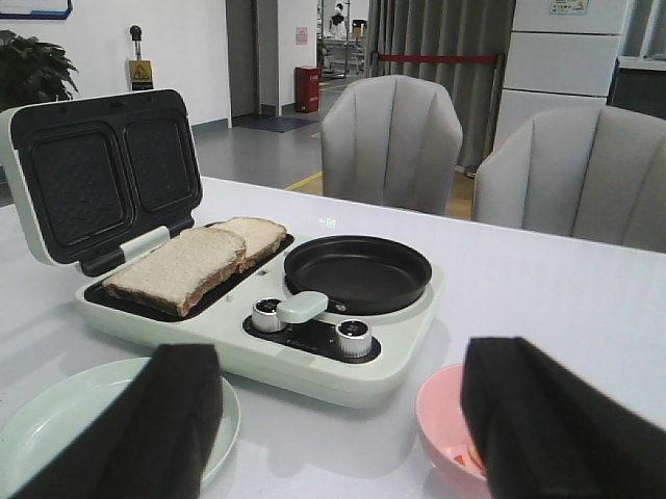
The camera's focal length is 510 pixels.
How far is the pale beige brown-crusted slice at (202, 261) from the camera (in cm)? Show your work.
Real size ≈ 13.2 cm
Endpoints: (138, 302), (241, 237)
Size in pixels = sqrt((241 - 138)^2 + (302 - 237)^2) = 122 px
Distance = focal length * real size / size in pixels = 510 * 13.2 / 122 = 55.2 cm
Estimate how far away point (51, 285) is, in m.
0.670
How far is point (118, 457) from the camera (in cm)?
7.2
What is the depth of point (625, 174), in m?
1.179
